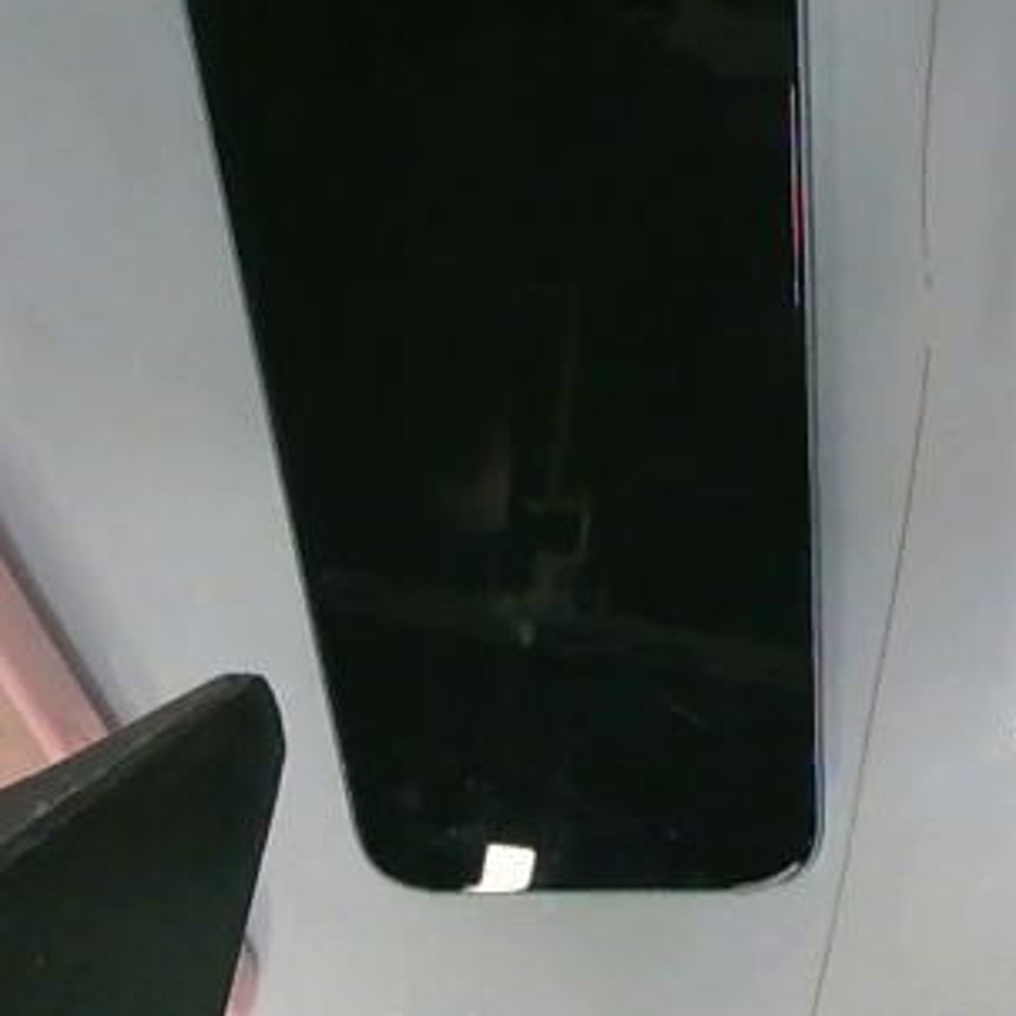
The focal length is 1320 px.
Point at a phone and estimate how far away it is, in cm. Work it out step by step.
Pixel: (514, 333)
Opposite edges: (262, 381), (807, 333)
Apparent size = √((807 - 262)² + (381 - 333)²) = 547 px
True size ≈ 7.1 cm
Depth = focal length × true size / apparent size = 1320 × 7.1 / 547 = 17.1 cm
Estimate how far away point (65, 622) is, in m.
0.199
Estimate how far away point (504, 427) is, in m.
0.173
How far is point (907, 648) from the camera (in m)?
0.189
